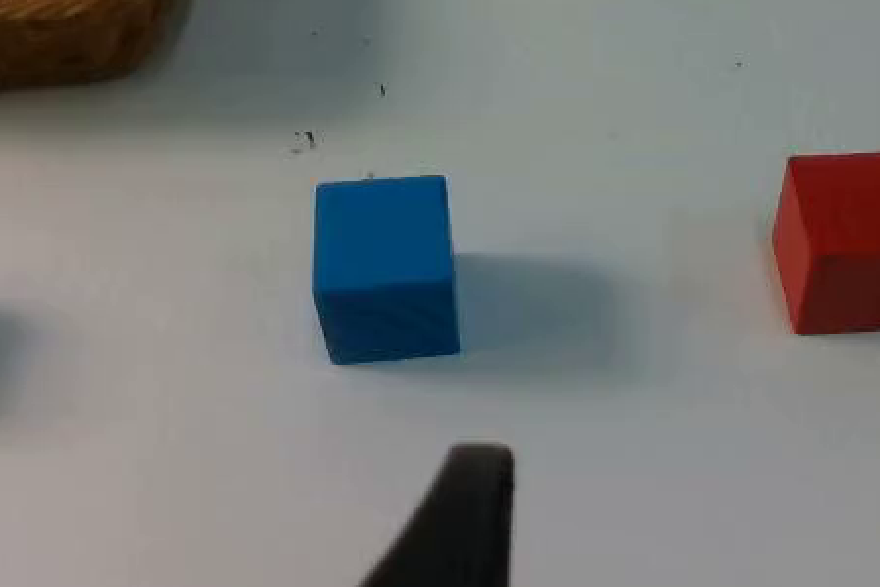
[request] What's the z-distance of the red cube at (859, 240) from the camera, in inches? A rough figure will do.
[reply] roughly 17in
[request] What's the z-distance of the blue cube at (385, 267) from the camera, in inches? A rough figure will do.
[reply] roughly 17in
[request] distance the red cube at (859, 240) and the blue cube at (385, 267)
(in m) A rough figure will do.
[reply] roughly 0.17m
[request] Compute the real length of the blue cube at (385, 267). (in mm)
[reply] roughly 69mm
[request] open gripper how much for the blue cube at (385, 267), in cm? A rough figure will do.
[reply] roughly 5cm
